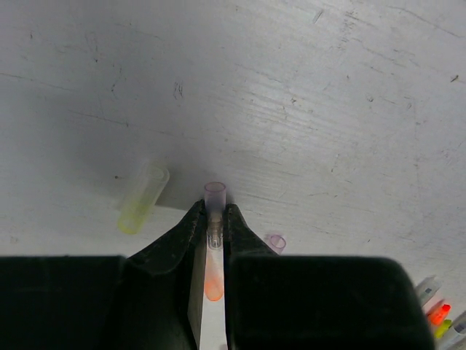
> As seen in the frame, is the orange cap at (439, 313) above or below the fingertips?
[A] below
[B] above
[A] below
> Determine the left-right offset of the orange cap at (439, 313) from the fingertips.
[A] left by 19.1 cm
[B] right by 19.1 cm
[B] right by 19.1 cm
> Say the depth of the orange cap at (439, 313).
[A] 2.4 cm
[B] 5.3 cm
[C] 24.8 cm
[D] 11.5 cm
[C] 24.8 cm
